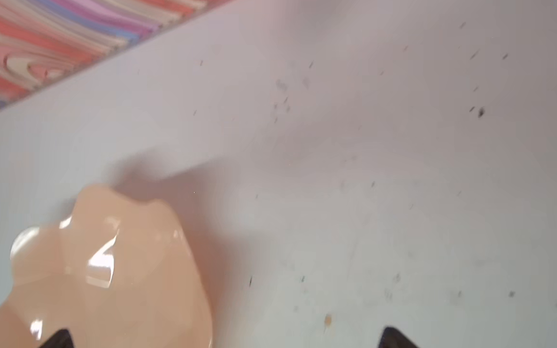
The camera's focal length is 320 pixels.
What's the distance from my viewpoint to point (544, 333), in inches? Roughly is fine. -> 10 in.
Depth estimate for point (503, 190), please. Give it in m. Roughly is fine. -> 0.29 m.
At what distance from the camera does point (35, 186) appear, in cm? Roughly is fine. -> 41 cm.
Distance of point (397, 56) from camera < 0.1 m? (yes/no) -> No.
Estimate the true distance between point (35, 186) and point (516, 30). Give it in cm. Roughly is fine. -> 58 cm.
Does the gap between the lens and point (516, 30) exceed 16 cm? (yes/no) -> Yes.
